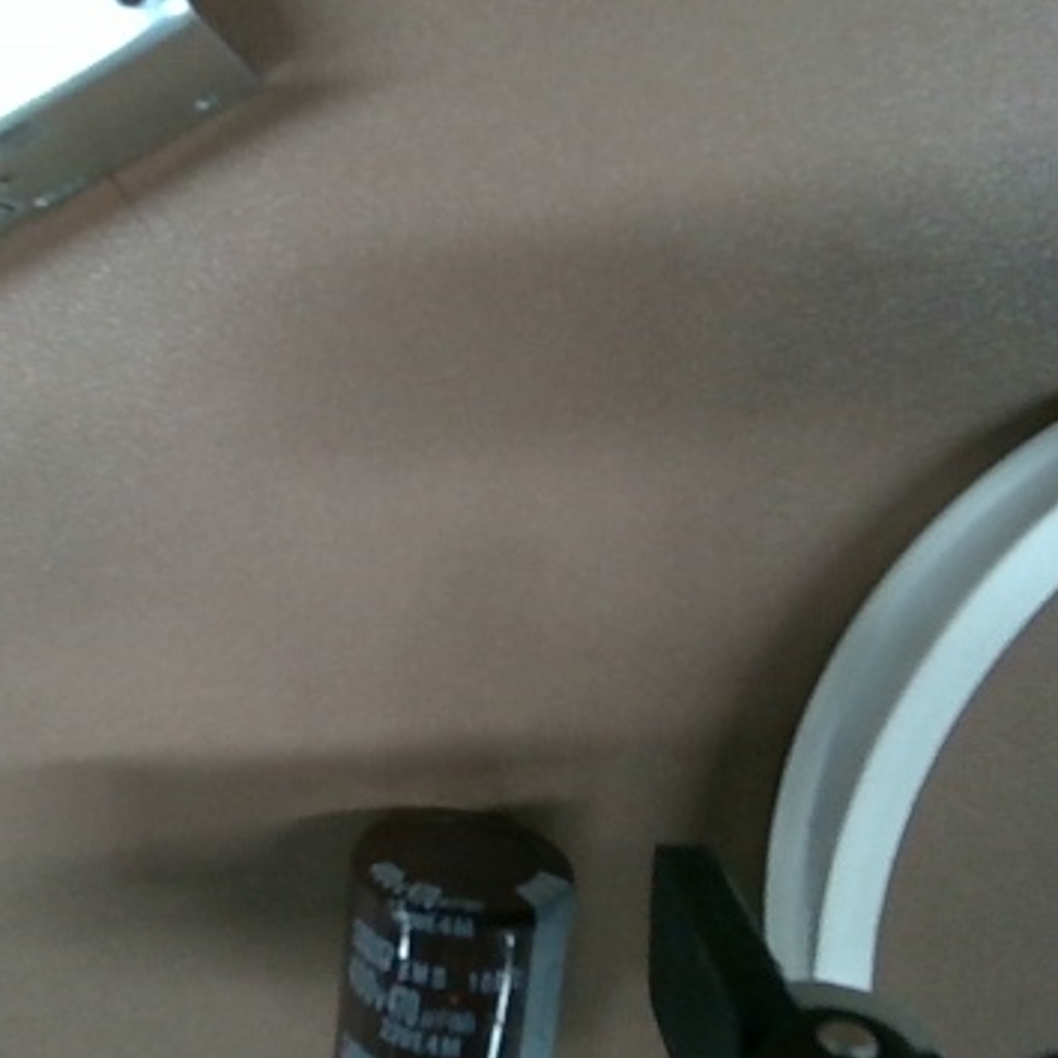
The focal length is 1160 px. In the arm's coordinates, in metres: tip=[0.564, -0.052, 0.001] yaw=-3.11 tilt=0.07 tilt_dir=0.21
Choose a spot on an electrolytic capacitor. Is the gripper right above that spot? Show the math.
Electrolytic capacitor: at (440, 999)
Spot straight below the gripper: (318, 879)
Offset right in the picture ≈ 0.019 m
Offset up in the picture ≈ -0.003 m
Picture right, in the arm's axes = (cos(yaw), sin(yaw)) = (cos(-3.11), sin(-3.11)) = (-1.000, -0.032)
Picture up, in the arm's axes = (-sin(yaw), cos(yaw)) = (0.032, -1.000)
Move = offset right × picture right + offset up × picture up = 0.019 × (-1.000, -0.032) + (-0.003) × (0.032, -1.000) = (-0.019, 0.002) m
New position = tip + move = (0.564, -0.052) + (-0.019, 0.002) = (0.545, -0.050) m
Distance to move = √((-0.019)² + 0.002²) = 0.019 m
Lined up (within 0.02 m)? 0.019 < 0.02, so yes
